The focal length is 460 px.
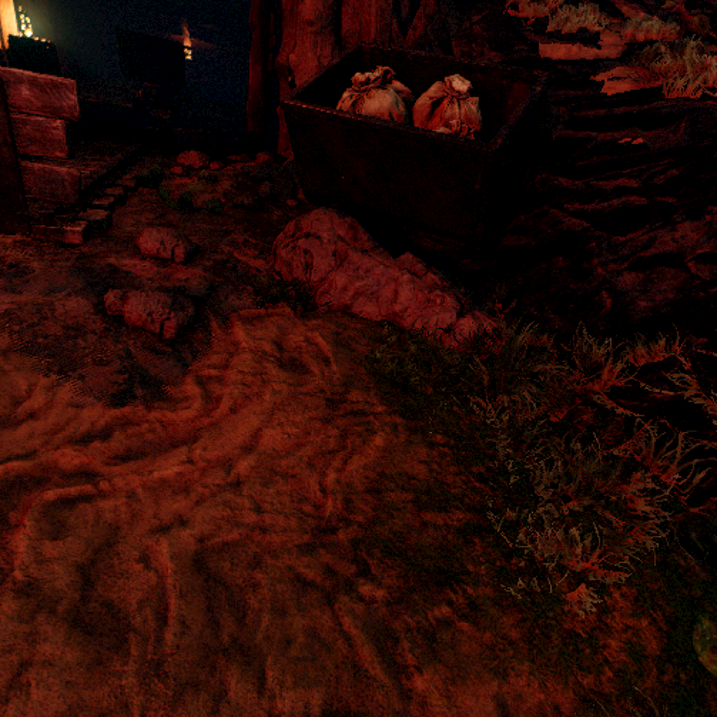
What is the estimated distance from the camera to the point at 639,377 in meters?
2.33

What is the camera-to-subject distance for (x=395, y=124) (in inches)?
107

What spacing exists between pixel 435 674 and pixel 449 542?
46 cm

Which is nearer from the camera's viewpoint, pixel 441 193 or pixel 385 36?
pixel 441 193

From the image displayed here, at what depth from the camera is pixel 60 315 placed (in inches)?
99.9

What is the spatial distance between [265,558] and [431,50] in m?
5.27

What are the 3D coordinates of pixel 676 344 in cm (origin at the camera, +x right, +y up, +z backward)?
(165, 7, -224)

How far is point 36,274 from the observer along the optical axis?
2.80 metres

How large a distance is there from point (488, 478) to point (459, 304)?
49.4 inches

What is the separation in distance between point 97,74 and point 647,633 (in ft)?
70.1

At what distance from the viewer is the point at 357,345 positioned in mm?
2707

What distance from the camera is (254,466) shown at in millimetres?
2000

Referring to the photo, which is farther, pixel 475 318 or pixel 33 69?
pixel 33 69

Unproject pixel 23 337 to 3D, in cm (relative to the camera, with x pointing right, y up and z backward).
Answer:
(-163, 10, -238)

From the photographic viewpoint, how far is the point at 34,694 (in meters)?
1.25

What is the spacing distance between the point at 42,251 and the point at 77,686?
2503 millimetres

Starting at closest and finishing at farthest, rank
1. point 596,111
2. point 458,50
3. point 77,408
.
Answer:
point 77,408 → point 596,111 → point 458,50

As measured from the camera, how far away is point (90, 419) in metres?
2.11

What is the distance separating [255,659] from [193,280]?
212 cm

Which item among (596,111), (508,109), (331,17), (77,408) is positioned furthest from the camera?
(331,17)

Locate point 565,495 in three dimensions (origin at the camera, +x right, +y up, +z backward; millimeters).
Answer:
(934, -616, -1975)

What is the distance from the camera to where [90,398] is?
221 cm

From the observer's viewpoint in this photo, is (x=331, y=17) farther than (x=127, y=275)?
Yes
